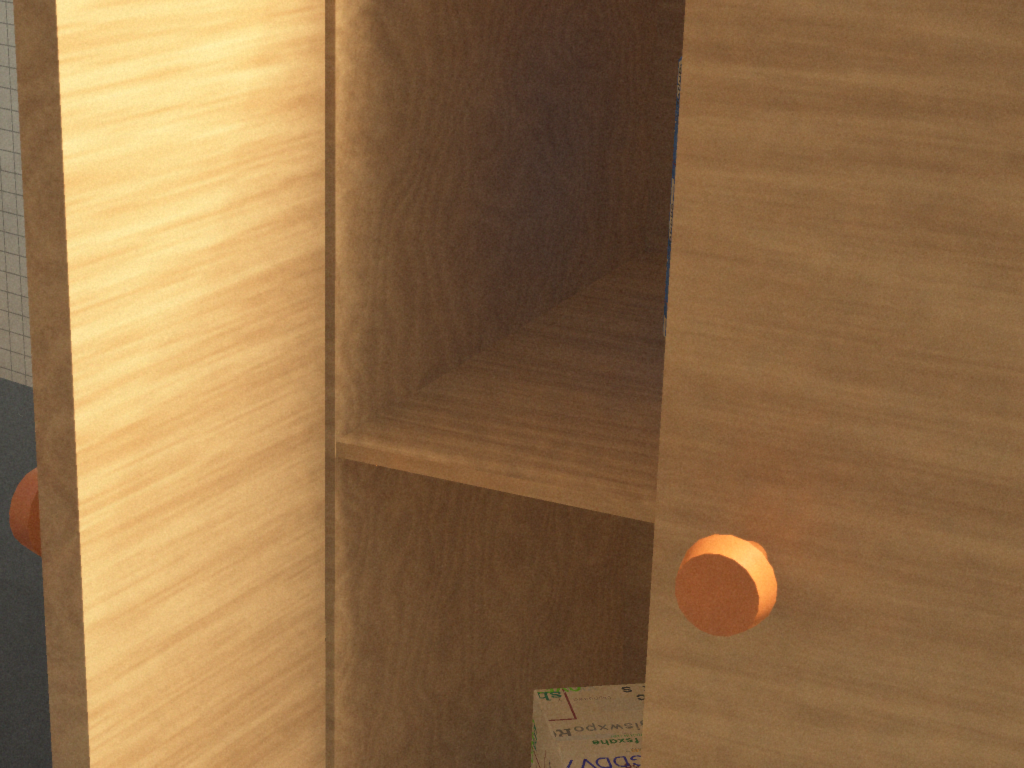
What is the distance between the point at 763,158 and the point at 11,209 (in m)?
1.02

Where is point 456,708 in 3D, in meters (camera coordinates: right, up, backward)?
(-0.021, -0.122, -0.745)

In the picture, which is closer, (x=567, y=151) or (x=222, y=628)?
(x=222, y=628)

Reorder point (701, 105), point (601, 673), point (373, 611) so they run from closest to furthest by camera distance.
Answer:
point (701, 105) → point (373, 611) → point (601, 673)

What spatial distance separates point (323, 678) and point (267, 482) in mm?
84

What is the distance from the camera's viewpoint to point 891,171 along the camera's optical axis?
1.657 feet

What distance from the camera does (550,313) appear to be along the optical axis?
75.7 cm

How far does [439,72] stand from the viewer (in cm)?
64.4

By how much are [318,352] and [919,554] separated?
7.61 inches

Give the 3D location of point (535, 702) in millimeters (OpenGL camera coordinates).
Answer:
(9, -123, -765)

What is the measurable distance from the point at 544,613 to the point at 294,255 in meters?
0.27

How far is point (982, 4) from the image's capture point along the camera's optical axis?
48.3 cm

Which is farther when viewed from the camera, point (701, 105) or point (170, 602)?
point (170, 602)

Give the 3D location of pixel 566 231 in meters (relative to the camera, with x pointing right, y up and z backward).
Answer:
(0.021, 0.059, -0.764)

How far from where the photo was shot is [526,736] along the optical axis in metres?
0.82

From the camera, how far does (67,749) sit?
55.2 cm

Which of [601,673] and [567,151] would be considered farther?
[601,673]

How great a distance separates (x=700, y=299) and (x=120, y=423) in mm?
160

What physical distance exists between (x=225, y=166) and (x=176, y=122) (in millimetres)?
26

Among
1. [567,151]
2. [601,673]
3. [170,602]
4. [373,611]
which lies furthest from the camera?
[601,673]

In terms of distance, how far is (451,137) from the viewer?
2.166ft

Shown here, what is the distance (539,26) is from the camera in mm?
709

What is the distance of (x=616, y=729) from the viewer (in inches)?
29.12
